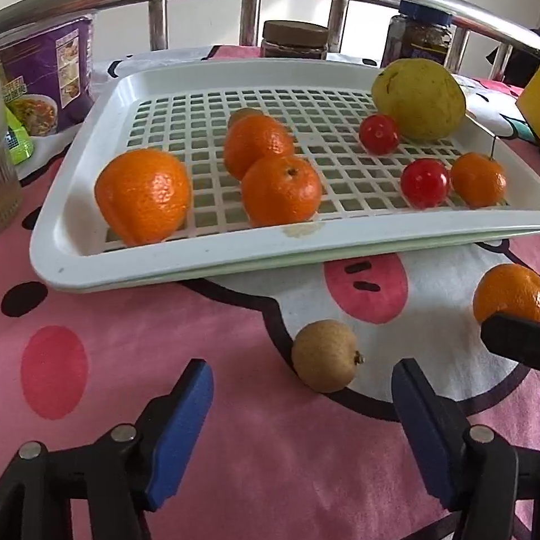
(1) I need to know which of the small brown fruit seen at (326, 355) and the jar seen at (419, 32) is farther from the camera.
Solution: The jar
(2) How much jaw opening does the small brown fruit seen at (326, 355) require in m?
Solution: 0.024m
(3) What's the spatial distance between the jar seen at (419, 32) and the small brown fruit seen at (326, 355) in m?
Solution: 0.355m
